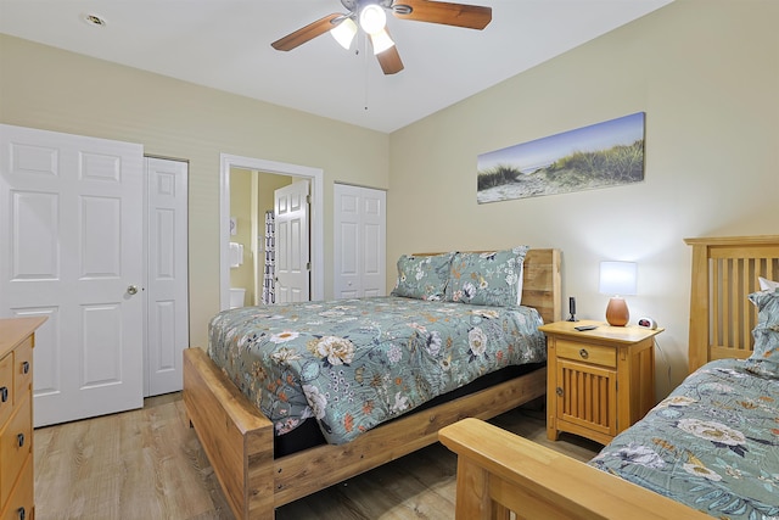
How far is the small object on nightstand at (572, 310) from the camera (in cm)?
271.3
